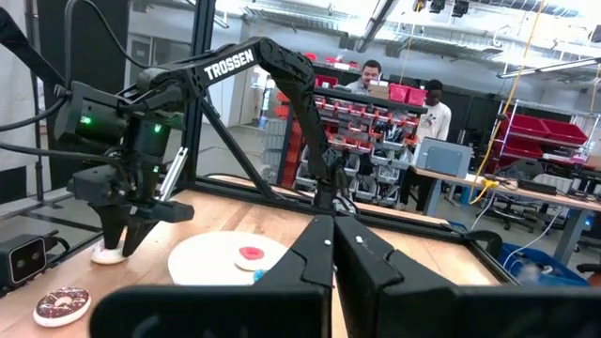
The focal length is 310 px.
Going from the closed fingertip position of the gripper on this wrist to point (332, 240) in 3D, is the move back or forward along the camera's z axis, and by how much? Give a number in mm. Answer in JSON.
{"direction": "back", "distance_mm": 27}

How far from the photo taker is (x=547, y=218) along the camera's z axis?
349.2 cm

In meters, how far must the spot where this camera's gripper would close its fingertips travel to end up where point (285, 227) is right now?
0.560

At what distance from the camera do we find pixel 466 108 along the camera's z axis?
4172 mm

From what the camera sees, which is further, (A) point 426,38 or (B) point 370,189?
(A) point 426,38

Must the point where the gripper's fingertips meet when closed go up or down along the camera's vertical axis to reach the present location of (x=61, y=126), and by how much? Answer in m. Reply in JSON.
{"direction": "up", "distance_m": 0.070}

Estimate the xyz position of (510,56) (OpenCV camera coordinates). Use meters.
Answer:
(3.004, -1.638, 4.355)

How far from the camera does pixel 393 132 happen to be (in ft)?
7.205

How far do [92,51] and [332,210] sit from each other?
2.667 meters

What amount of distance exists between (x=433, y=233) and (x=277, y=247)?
0.424 m

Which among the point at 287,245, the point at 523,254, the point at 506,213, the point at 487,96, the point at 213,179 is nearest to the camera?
the point at 287,245

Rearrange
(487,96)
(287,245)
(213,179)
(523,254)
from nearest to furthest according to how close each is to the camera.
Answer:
(287,245)
(213,179)
(523,254)
(487,96)

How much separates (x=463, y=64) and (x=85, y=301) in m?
5.235

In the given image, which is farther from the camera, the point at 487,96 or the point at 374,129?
the point at 487,96

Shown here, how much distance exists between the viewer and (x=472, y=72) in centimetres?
450.3

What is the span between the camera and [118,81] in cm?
275.5

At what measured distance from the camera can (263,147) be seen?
2772 mm

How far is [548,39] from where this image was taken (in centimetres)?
408.7

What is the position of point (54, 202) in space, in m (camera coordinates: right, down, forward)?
(-1.855, 0.240, 2.269)

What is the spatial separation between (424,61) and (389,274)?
5160mm

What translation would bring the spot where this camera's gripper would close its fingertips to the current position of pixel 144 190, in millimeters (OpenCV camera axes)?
(-226, 8, 306)

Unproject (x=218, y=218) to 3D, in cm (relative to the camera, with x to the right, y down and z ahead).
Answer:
(-17.5, 10.0, 63.9)

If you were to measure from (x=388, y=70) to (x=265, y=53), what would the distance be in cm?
461.0

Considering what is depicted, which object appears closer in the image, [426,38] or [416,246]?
[416,246]

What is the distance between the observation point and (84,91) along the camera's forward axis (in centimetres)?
36.0

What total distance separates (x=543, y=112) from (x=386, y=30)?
8.294 ft

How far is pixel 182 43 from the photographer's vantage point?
4.410 metres
